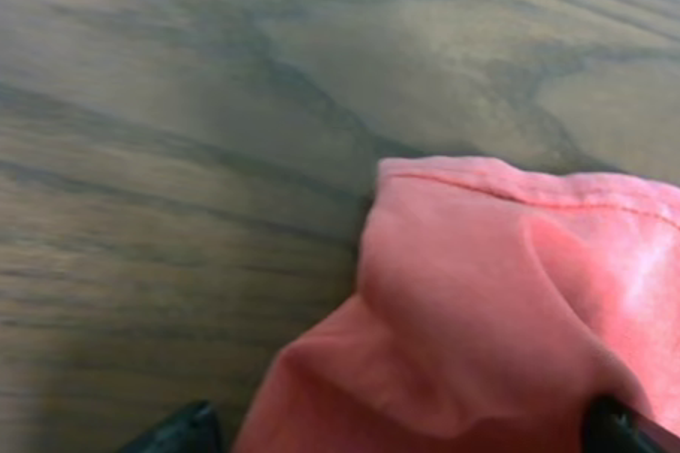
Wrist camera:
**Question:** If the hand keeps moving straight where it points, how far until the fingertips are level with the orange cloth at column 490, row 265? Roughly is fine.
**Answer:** Around 3 centimeters to go.

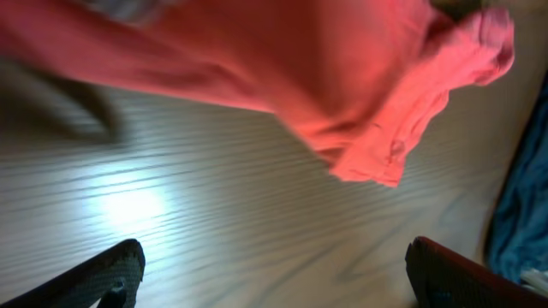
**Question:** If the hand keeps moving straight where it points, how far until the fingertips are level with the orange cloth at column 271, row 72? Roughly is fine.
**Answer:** Around 6 centimeters to go.

